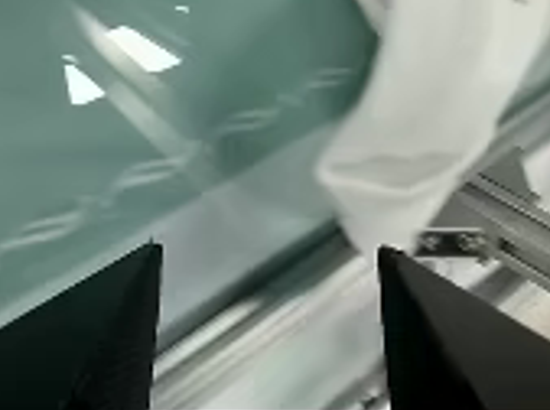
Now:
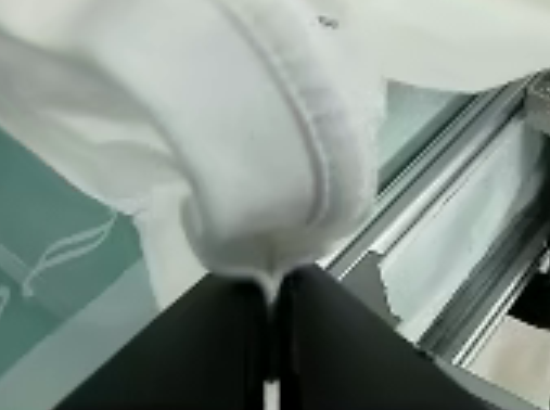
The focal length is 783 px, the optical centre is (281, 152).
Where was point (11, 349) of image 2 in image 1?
[270, 150]
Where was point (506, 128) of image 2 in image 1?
out of view
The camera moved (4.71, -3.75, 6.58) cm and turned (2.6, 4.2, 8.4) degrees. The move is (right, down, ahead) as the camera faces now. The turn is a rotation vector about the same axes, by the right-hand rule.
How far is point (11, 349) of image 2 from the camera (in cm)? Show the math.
In image 1: (270, 150)
Lens distortion: small
Without the rotation = (270, 150) rotated by (-2.6, -4.2, -8.4) degrees = (215, 191)
Parallax in x = 215 - 11 = 204 px
Pixels from centre = 215 - 281 = -66 px
Depth = (focal length × move right - pixels from centre × move ahead) / parallax = (783 × 4.71 - (-66) × 6.58) / 204 = (3687.93 - (-434.28)) / 204 = 4122.21 / 204 = 20.2 cm
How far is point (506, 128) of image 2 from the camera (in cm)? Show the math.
In image 1: out of view, so can't triangulate
Estimated depth ≈ 40.3 cm
